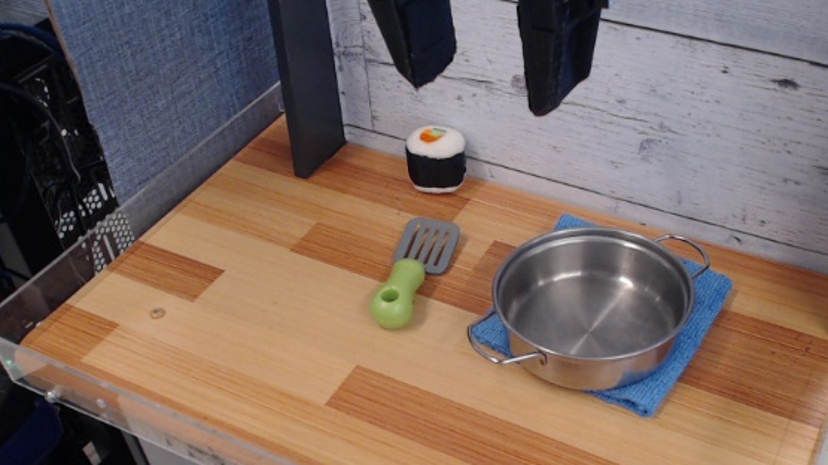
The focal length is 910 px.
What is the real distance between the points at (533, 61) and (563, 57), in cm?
1.0
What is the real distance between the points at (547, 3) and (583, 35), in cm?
3.3
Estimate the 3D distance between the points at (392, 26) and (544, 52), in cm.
6.3
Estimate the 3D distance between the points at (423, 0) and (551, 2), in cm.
6.9
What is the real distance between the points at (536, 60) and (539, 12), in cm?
1.8
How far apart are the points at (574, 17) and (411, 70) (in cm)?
7.2
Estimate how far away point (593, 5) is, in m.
0.275
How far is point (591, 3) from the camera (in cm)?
27.5
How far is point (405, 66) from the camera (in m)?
0.330
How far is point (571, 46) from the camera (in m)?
0.304
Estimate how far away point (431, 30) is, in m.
0.332
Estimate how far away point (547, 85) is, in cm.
29.6
